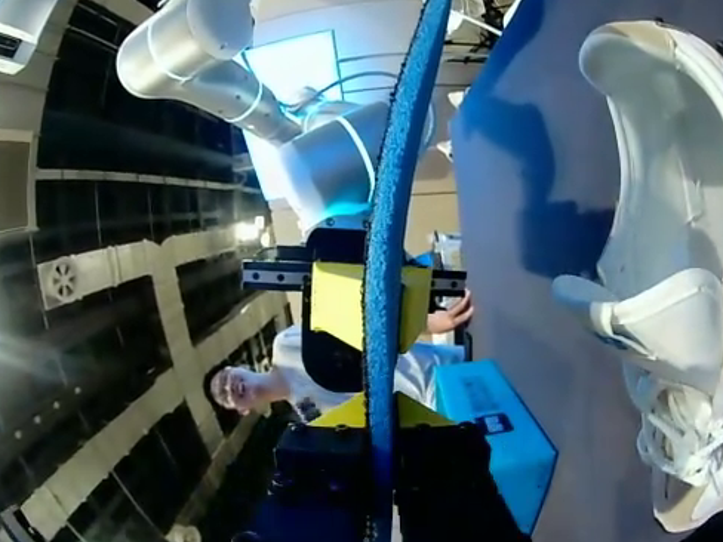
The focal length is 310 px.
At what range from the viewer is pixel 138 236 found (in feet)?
11.320

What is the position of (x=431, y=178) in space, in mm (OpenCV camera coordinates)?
(501, -671, 2153)

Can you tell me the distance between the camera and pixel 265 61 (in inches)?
55.46

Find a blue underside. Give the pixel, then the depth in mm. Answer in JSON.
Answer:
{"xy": [387, 179], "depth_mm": 63}

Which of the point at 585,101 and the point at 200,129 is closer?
the point at 585,101

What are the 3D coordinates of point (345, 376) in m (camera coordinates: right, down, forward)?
(-0.011, 0.070, 0.200)

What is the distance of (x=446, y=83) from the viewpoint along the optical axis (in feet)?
5.933

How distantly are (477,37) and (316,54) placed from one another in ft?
3.135

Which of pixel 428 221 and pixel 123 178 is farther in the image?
pixel 123 178

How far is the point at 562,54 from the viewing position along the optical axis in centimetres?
23.3

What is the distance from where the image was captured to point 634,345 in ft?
0.206

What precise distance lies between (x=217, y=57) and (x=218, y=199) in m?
5.597

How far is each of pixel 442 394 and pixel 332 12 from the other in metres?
2.573

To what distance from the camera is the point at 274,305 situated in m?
6.463

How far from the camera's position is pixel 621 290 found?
0.106 m

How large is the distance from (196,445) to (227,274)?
300.1 cm

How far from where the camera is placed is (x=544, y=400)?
1.264 feet

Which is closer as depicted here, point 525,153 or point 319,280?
point 319,280

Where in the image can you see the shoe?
(697,282)
